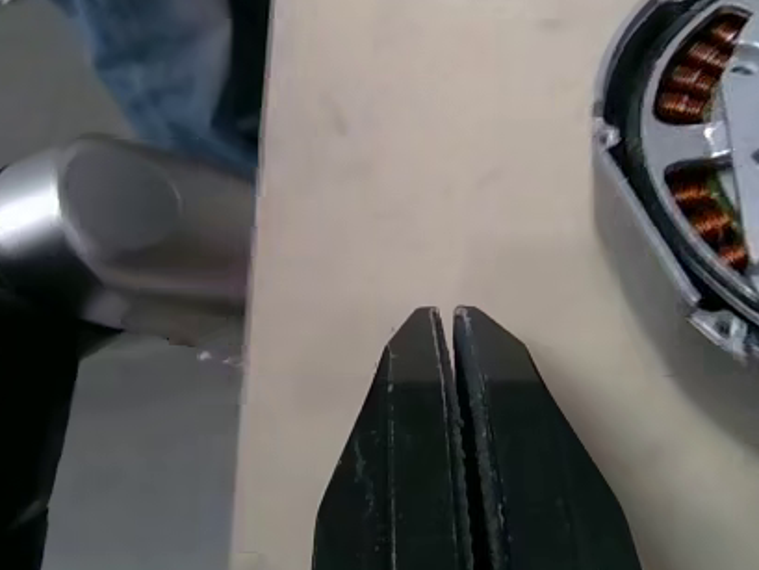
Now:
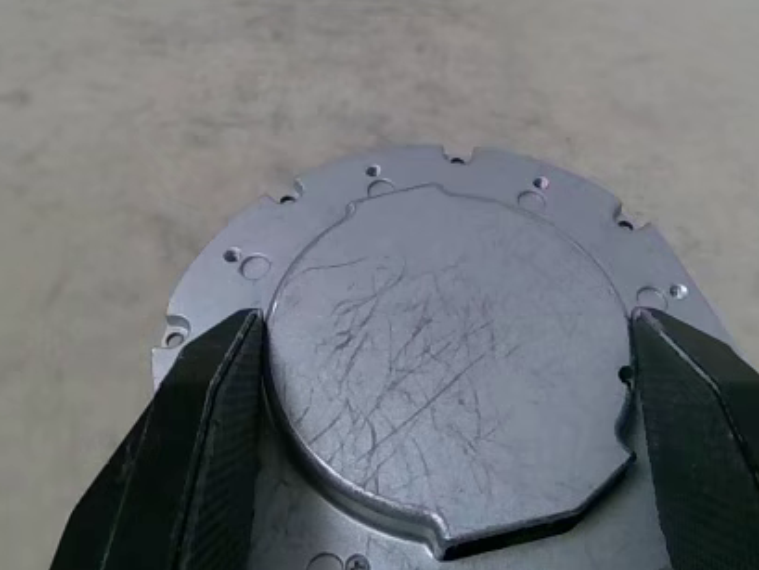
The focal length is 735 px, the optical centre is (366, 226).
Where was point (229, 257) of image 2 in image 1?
moved
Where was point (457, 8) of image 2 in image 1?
out of view
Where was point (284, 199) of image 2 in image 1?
moved
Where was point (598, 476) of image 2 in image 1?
out of view
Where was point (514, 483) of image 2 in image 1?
out of view
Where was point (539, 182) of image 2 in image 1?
out of view
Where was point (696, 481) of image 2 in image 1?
on the gripper
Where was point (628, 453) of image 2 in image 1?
out of view
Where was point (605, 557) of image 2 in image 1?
out of view
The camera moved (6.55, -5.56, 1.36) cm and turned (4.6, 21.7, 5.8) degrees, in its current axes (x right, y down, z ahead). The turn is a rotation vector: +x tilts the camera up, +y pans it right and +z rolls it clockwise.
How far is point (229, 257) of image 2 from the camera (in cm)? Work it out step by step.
Match in image 1: it moved, so can't triangulate
Estimated depth ≈ 11.7 cm
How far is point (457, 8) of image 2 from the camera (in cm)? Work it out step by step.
Match in image 1: out of view, so can't triangulate
Estimated depth ≈ 19.5 cm
